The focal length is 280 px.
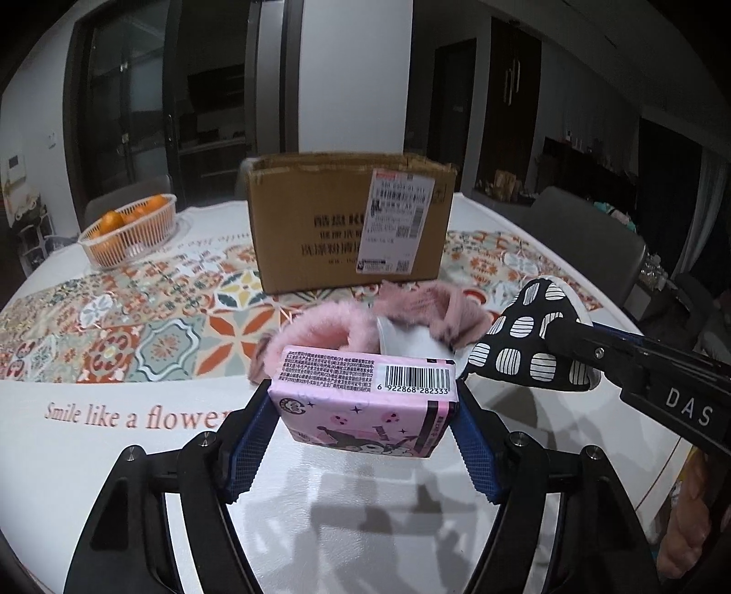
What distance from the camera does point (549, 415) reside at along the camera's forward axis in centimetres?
20.7

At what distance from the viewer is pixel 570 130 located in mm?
1979

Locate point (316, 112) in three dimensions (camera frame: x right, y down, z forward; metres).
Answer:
(-0.233, -1.009, 1.156)

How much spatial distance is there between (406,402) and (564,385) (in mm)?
103

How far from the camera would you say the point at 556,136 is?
2.07 m

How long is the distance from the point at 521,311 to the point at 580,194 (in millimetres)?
3598

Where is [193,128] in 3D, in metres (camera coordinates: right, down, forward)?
(-2.120, -2.303, 2.510)

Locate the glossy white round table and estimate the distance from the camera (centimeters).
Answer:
(346, 494), 16.2 centimeters

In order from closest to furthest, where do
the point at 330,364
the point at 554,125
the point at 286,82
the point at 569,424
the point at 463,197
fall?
1. the point at 330,364
2. the point at 569,424
3. the point at 463,197
4. the point at 286,82
5. the point at 554,125

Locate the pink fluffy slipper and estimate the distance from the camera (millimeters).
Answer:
[319,331], 192 millimeters

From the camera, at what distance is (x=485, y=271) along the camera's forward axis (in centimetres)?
40.5

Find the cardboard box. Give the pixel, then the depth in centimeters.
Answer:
[346,229], 29.5 centimeters

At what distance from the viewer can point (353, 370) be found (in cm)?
10.2

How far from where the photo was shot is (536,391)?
23.1 cm

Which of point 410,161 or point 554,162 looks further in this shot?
point 554,162

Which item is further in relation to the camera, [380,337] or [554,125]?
[554,125]

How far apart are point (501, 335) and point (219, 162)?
3.49 m

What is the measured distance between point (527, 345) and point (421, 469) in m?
0.11

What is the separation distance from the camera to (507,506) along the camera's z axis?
48 mm

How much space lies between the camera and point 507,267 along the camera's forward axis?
42.3 centimetres
